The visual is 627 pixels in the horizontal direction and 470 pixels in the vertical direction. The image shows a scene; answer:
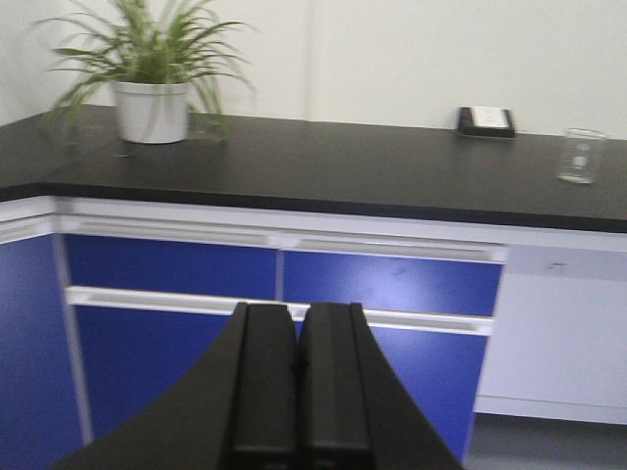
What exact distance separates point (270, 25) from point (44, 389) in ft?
3.449

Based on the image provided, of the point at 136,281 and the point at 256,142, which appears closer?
the point at 136,281

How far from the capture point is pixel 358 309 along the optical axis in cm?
11.0

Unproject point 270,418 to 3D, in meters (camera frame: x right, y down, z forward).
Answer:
(-0.005, 0.033, 0.079)

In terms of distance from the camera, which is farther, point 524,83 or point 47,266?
point 524,83

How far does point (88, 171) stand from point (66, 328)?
0.980ft

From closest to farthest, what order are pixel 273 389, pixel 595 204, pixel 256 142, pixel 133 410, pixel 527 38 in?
pixel 273 389 < pixel 595 204 < pixel 133 410 < pixel 256 142 < pixel 527 38

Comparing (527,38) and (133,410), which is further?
(527,38)

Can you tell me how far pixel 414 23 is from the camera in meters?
1.358

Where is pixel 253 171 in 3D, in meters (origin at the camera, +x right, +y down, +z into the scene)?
(-0.093, -0.082, 0.915)

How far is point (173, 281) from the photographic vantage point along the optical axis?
2.914 ft

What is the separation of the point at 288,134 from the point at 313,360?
1.185 meters

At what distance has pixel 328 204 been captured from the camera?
0.796 metres

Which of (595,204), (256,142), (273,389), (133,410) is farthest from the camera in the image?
(256,142)

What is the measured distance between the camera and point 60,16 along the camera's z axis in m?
1.341

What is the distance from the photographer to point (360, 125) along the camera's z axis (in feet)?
4.639

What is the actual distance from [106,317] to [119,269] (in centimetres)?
10.3

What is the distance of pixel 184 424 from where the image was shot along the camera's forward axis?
0.072 m

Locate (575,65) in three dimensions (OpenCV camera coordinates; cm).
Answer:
(77.1, -42.5, 137.8)

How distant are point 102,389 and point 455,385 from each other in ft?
2.267

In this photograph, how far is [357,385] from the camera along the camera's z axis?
0.275ft

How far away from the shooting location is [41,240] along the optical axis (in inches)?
33.16

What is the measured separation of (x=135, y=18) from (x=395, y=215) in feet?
2.252
